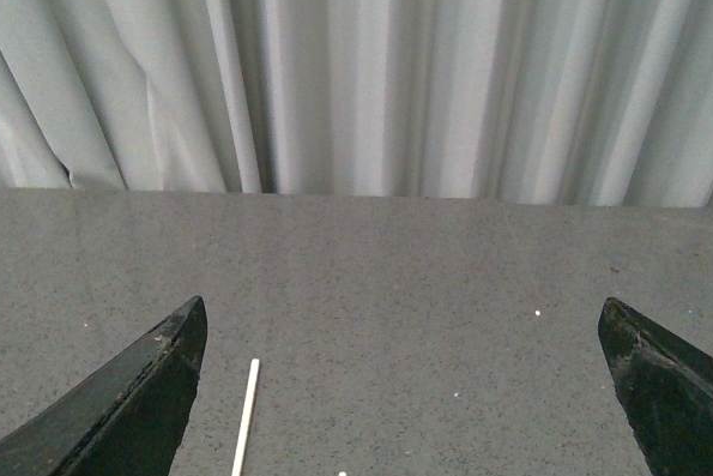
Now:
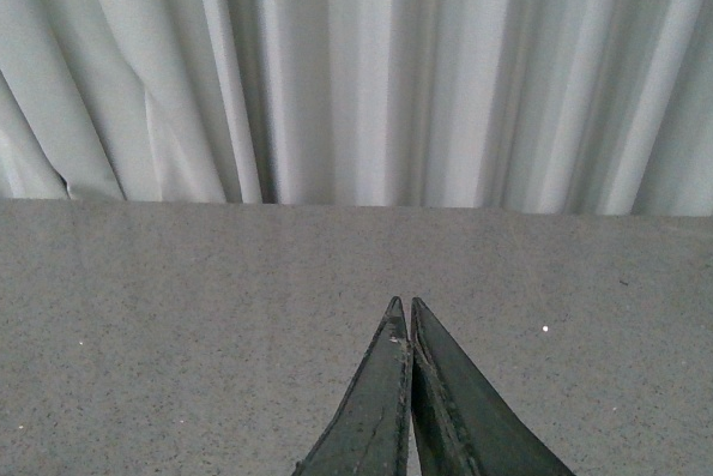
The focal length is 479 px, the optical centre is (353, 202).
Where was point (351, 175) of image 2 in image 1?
[349, 166]
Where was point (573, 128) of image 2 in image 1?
[567, 120]
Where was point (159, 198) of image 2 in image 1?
[161, 187]
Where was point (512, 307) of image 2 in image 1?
[505, 292]
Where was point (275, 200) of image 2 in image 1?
[274, 190]
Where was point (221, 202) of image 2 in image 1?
[221, 191]
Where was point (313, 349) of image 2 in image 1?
[311, 331]
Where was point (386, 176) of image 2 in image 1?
[383, 167]
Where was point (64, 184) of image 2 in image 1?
[66, 173]
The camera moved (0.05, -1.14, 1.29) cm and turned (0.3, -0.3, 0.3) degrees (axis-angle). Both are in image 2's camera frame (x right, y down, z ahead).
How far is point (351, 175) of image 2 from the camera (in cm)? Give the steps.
Match in image 1: (349, 166)
Lens distortion: small
With the camera's turn undone = (349, 166) rotated by (-0.3, 0.3, -0.3) degrees = (351, 169)
Disparity in y = 169 - 175 = -6 px, too small to triangulate
Depth ~ 71.2 cm
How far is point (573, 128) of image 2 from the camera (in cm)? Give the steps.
Match in image 1: (567, 120)
Lens distortion: small
With the camera's turn undone = (567, 120) rotated by (-0.3, 0.3, -0.3) degrees = (569, 121)
Disparity in y = 121 - 128 = -7 px, too small to triangulate
Depth ~ 62.4 cm
